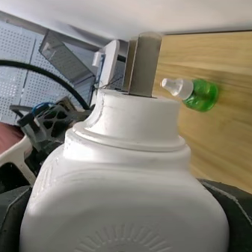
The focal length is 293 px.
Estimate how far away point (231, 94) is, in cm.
39.4
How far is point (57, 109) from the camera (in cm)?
20.1
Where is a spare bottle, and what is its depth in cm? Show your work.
Location: (192, 91)
Opposite edges: (161, 82), (217, 100)
Span in the image = √((217 − 161)² + (100 − 82)²) = 59 px
Physical span ≈ 8.4 cm
Distance = focal length × physical span ÷ span in the image = 293 × 8.4 ÷ 59 = 41.7 cm
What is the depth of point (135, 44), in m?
0.083
